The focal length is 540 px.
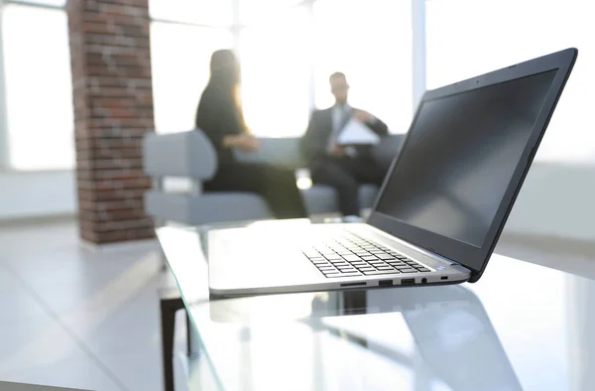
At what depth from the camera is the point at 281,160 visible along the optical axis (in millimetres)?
3219

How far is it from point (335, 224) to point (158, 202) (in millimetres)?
2003

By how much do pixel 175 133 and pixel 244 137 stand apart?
13.7 inches

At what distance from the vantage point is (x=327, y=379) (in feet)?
1.38

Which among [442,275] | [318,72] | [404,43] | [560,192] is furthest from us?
[318,72]

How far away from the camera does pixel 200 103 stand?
2.74 meters

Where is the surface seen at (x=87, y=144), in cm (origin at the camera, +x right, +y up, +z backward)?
(-143, 35, -367)

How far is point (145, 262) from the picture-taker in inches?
130

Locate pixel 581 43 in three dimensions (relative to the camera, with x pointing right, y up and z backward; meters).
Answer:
(1.61, 0.86, -3.03)

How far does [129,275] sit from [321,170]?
121cm

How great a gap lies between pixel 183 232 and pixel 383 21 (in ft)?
15.3

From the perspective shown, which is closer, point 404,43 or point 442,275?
point 442,275

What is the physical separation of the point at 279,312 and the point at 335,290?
0.07m

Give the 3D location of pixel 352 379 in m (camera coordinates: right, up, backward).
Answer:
(0.04, -0.14, -0.42)

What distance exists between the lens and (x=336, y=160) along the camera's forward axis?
304 cm

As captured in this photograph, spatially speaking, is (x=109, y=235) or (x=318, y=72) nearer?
(x=109, y=235)

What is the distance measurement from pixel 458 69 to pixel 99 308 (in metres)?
2.93

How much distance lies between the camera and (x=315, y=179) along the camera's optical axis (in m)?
3.05

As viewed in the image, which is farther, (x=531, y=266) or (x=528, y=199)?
(x=528, y=199)

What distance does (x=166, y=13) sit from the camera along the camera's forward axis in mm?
6430

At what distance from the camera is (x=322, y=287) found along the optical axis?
60 centimetres

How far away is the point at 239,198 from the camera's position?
8.74 ft

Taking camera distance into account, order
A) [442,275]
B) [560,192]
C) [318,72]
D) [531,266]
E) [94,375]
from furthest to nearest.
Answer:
[318,72] > [560,192] > [94,375] > [531,266] > [442,275]
